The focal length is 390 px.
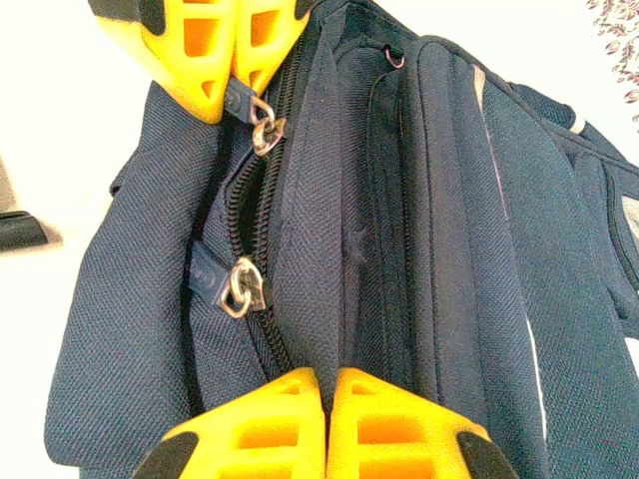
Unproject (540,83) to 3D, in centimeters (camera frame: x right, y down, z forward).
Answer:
(22.7, -16.5, 39.9)

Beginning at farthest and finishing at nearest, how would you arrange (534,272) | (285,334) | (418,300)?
(534,272), (418,300), (285,334)

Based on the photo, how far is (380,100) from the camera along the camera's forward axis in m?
0.17

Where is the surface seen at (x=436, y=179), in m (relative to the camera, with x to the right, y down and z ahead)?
(0.040, -0.022, 0.135)

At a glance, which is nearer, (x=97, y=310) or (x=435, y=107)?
(x=97, y=310)

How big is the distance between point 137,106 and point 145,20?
10.7cm

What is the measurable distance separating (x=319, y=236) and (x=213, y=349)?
0.04 m

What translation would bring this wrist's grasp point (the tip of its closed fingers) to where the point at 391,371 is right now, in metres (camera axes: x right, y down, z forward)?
(0.022, 0.005, 0.029)

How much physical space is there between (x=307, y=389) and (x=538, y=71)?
1.479 feet

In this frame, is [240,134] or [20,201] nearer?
[240,134]

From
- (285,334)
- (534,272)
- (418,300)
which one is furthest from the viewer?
(534,272)

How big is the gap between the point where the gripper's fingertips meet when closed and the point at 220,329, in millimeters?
32

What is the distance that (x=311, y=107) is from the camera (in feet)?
0.37

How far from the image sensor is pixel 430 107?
146 millimetres

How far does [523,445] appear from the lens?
0.371ft

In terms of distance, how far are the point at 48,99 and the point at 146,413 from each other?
14.5 cm

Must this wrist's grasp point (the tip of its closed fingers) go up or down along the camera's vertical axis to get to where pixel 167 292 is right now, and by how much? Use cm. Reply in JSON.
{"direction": "up", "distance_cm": 2.2}

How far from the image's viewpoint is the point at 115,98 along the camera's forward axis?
179 mm

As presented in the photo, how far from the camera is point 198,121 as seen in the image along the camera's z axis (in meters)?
0.12

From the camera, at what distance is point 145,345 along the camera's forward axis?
0.10m

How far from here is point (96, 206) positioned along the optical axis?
0.16 m

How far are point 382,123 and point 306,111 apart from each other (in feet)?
0.19

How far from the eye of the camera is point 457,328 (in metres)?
0.12

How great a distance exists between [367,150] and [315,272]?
0.07 metres

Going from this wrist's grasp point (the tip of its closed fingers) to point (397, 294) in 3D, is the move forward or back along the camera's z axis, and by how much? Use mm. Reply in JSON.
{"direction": "forward", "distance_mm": 38}

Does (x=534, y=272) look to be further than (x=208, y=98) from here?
Yes

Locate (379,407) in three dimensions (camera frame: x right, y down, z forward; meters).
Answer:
(0.011, 0.030, 0.072)
